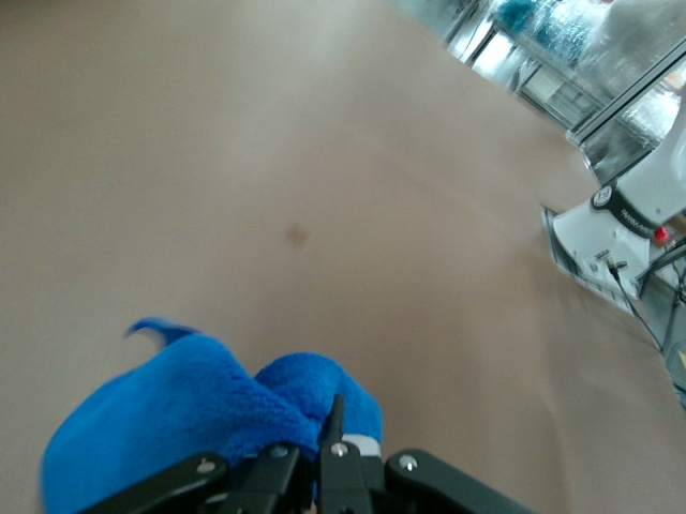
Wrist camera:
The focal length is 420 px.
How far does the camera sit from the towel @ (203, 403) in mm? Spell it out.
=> one hundred eighty-seven millimetres
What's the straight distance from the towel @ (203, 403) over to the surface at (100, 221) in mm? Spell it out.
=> two hundred eighty-seven millimetres
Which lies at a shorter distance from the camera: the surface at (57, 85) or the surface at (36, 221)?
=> the surface at (36, 221)
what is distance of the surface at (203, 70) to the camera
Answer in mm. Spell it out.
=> six hundred sixteen millimetres
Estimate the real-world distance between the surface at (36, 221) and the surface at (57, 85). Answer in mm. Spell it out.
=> one hundred ninety-nine millimetres
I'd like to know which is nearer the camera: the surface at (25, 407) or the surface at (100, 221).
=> the surface at (25, 407)
